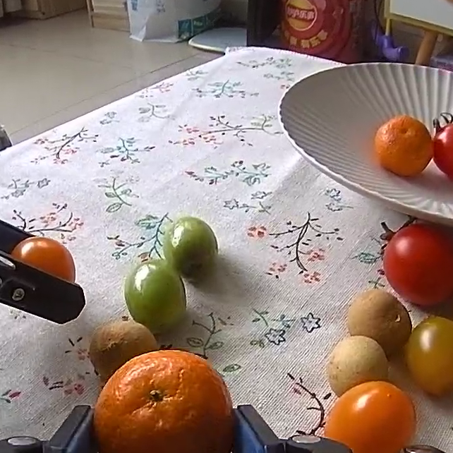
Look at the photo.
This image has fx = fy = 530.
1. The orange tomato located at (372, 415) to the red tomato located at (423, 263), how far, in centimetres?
Approx. 9.2 centimetres.
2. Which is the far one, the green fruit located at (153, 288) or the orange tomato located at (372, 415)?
The green fruit.
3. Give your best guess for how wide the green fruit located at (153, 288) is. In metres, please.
Approx. 0.026 metres.
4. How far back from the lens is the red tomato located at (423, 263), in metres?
Approx. 0.216 metres.
